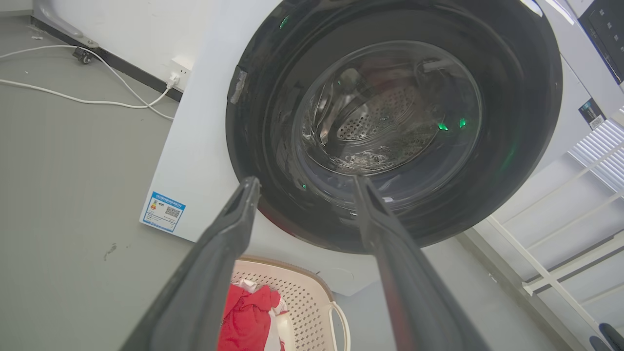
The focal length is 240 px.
### Range to the point at <86, 212>? Tell me briefly.
I'd estimate 53.0 cm.

### Range to the point at <78, 47>? Tell me briefly.
I'd estimate 85.7 cm.

### Range to the point at <113, 205>? Tell me briefly.
I'd estimate 57.5 cm.

